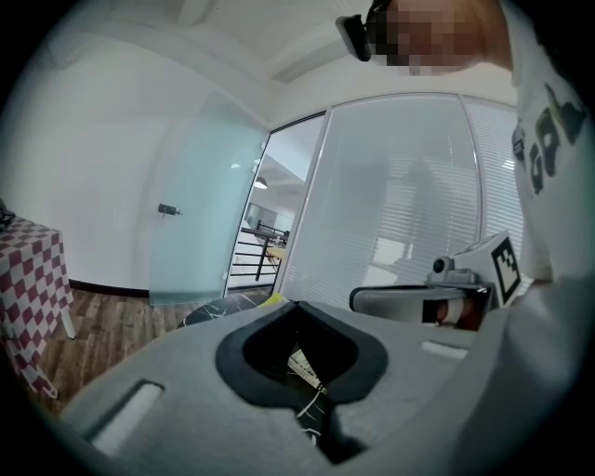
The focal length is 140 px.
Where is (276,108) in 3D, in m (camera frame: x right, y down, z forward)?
(-0.275, -1.825, 1.591)

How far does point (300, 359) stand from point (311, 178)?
1.083 meters

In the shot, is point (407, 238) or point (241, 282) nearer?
point (407, 238)

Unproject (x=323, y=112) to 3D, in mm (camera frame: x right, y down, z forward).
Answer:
(268, -1201, 1101)

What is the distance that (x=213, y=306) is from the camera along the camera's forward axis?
0.531 meters

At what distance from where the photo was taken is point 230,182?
1.455 metres

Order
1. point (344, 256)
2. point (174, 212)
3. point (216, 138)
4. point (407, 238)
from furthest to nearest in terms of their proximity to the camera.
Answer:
1. point (216, 138)
2. point (174, 212)
3. point (344, 256)
4. point (407, 238)

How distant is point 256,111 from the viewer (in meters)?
1.402

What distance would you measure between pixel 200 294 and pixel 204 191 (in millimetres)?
1210

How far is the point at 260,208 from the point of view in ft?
9.116

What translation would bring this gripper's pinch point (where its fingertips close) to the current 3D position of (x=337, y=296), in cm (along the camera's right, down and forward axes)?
(24.3, 31.0, 66.4)

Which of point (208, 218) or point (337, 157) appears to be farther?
point (208, 218)

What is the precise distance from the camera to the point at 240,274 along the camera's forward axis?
216.6 centimetres

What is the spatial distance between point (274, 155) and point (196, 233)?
5.252 ft

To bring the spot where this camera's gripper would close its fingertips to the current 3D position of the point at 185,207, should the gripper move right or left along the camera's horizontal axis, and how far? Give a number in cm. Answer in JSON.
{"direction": "left", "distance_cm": 109.7}

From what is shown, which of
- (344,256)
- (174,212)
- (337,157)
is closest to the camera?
(344,256)

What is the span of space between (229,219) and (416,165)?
1769 mm

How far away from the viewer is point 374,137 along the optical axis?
760 millimetres

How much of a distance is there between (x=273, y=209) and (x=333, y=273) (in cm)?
235.4

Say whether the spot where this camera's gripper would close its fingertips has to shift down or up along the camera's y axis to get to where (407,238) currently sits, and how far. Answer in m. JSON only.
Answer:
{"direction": "up", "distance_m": 0.037}

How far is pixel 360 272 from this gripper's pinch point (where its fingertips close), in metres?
0.721

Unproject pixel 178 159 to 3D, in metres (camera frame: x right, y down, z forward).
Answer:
(-1.104, -0.718, 0.997)

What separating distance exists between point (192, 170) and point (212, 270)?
1129mm

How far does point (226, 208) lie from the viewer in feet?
4.928

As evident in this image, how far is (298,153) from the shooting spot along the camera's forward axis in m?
1.989

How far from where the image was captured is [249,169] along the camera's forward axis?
5.222ft
